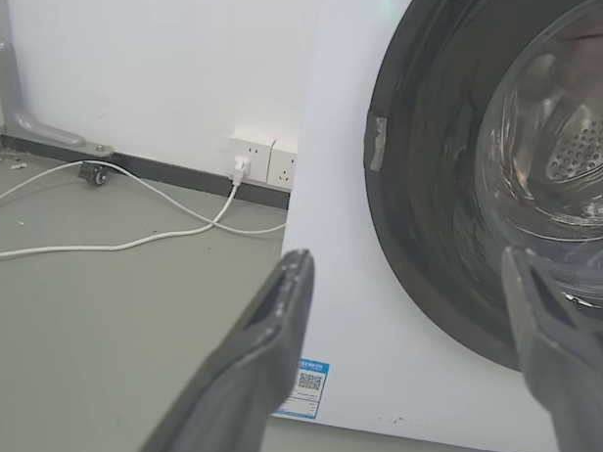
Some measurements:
depth of the point at [495, 338] Answer: The depth is 461 millimetres.
If I drew a straight line from the point at [495, 338] to the point at [296, 220], how long would it be? Answer: About 234 millimetres, straight-line.
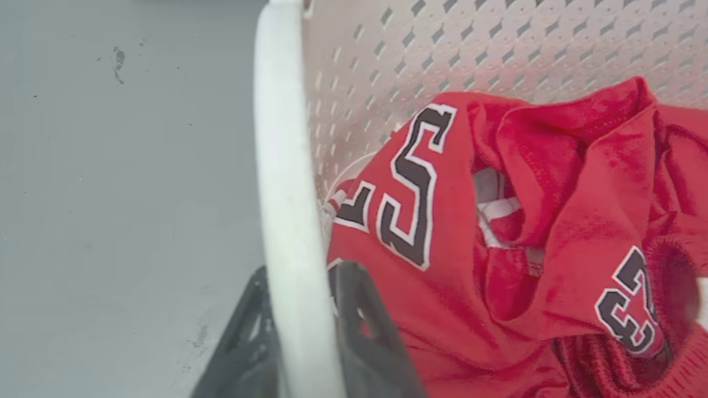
depth of the point at [23, 230] Answer: The depth is 437 millimetres.
If I drew a straight line from the point at [189, 199] to the point at [198, 209], how long would it be? Answer: About 14 millimetres, straight-line.
